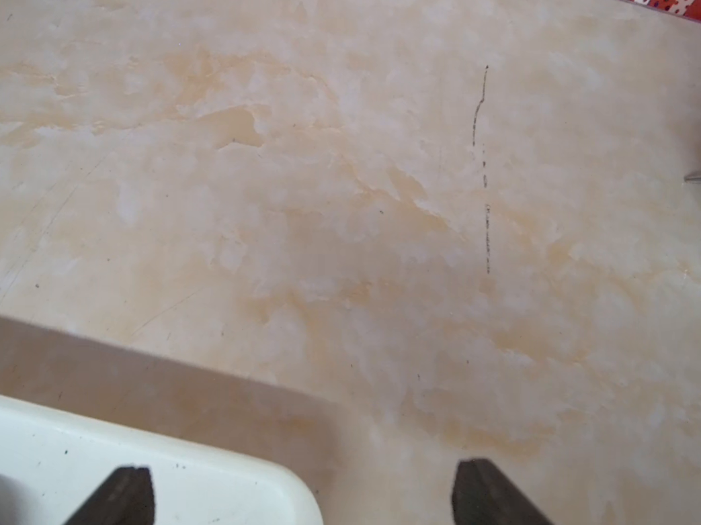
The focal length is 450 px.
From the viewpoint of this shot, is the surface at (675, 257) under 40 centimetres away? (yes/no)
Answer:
Yes.
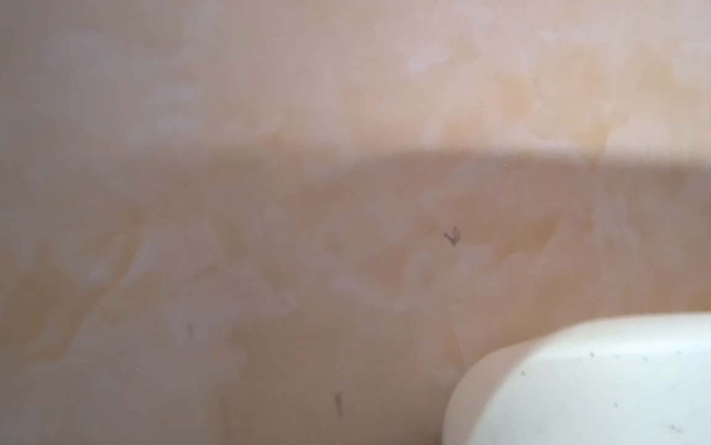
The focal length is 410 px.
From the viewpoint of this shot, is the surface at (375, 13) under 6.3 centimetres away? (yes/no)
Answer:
No.
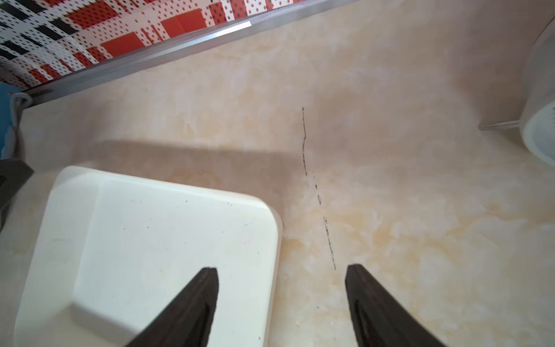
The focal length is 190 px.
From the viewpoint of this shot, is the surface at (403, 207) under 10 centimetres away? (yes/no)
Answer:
No.
